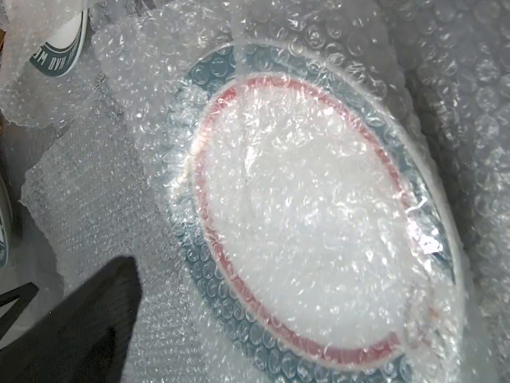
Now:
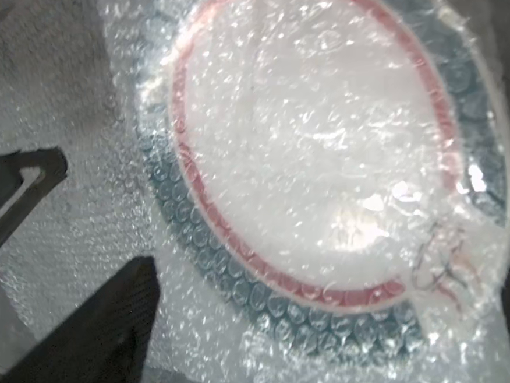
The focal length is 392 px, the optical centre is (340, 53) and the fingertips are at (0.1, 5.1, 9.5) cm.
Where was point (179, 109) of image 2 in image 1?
[200, 199]
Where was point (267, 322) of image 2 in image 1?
out of view
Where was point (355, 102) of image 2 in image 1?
[321, 186]
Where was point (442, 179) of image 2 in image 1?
[398, 245]
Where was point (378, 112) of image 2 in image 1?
[339, 193]
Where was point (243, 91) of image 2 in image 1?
[243, 182]
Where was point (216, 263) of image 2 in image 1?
[240, 333]
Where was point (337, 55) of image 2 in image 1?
[304, 148]
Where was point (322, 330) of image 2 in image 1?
out of view
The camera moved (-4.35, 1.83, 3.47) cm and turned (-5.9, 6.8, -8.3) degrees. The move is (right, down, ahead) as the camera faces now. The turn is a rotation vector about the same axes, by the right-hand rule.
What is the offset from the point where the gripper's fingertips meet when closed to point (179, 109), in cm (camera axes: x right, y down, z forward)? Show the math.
Match in image 1: (200, 199)
Lens distortion: small
With the camera's turn undone = (200, 199) rotated by (5.9, -6.8, 8.3) degrees = (133, 136)
Shift in x = 133 - 179 = -46 px
Pixels from centre = 133 - 340 = -207 px
Depth = (focal length * move right - pixels from centre * move ahead) / shift = (392 * (-4.35) - (-207) * 3.47) / (-46) = (-1705.2 - (-718.29)) / (-46) = -986.91 / (-46) = 21.5 cm
Right of the camera ~ -8.9 cm
Down from the camera ~ 2.9 cm
From the fingertips = (right, down, depth) - fingertips = (-8.9, 2.9, 21.5) - (0.1, 5.1, 9.5) = (-9.0, -2.2, 12.0) cm
Between the fingers? no
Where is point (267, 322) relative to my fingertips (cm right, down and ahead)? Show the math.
Match in image 1: out of view, so can't triangulate
Estimated depth ~ 22.9 cm
Right of the camera ~ -4.3 cm
Down from the camera ~ 14.7 cm
From the fingertips = (right, down, depth) - fingertips = (-4.3, 14.7, 22.9) - (0.1, 5.1, 9.5) = (-4.4, 9.6, 13.4) cm
Between the fingers? no
